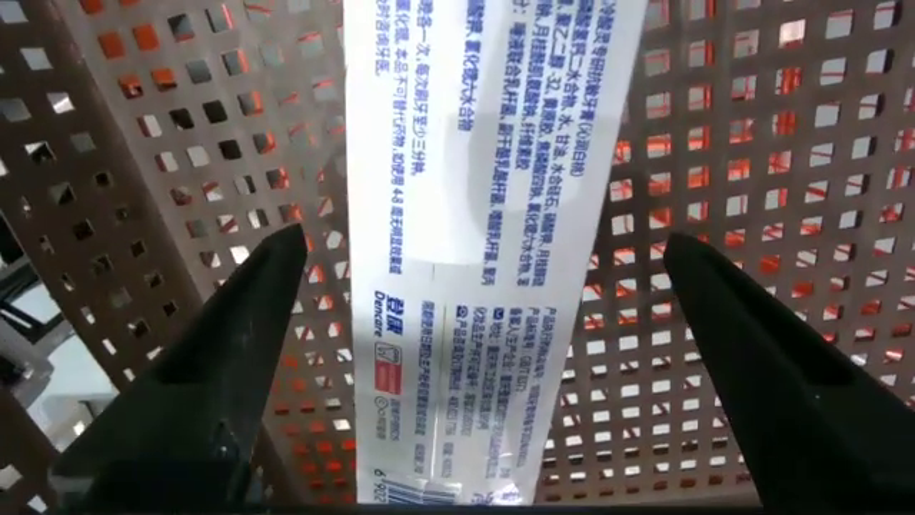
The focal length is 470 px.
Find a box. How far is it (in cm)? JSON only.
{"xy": [479, 243], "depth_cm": 8.0}
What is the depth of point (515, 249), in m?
0.08
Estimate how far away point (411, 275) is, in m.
0.08
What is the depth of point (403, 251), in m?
0.08
